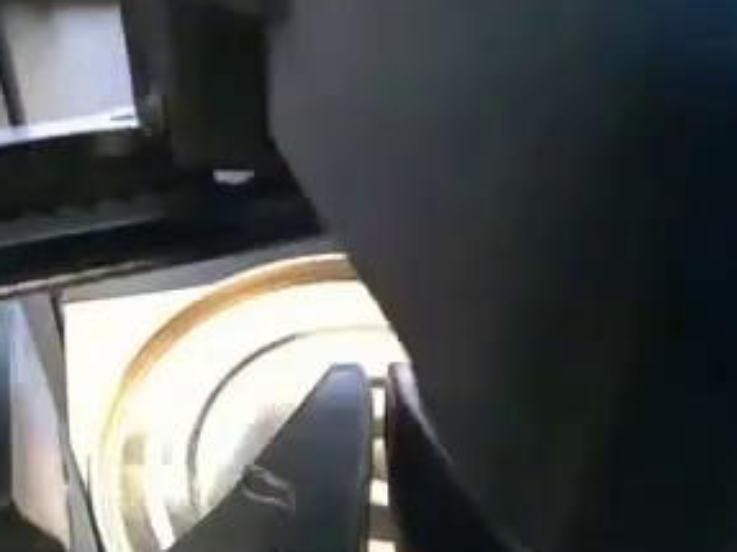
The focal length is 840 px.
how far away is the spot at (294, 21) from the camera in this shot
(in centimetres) About 6.7 centimetres.
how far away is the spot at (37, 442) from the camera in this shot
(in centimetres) About 9.5 centimetres.
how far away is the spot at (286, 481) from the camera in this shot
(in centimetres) About 7.2 centimetres.
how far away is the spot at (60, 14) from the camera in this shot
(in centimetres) About 35.6 centimetres.
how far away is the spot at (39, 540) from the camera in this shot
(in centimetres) About 8.3 centimetres.
